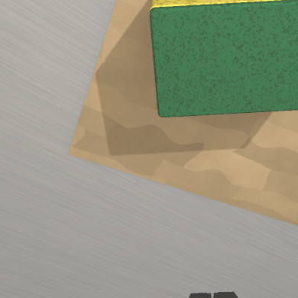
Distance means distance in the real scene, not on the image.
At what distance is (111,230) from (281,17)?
0.222 metres

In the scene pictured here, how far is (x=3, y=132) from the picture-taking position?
0.280 metres

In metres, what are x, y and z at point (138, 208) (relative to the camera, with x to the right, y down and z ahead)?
(-0.009, 0.049, 0.317)

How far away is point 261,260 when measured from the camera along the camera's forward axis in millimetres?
351

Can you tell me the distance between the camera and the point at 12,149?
0.288 metres

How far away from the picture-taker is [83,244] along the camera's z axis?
1.128 feet

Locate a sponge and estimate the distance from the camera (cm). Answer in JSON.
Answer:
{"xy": [240, 49], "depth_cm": 19.7}

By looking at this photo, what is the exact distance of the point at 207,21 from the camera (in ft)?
0.624

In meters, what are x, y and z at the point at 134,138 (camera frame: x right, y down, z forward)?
(-0.010, -0.008, 0.278)

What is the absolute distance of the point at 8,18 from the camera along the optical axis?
23.6cm

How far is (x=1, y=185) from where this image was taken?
1.010 ft

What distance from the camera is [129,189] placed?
306 millimetres
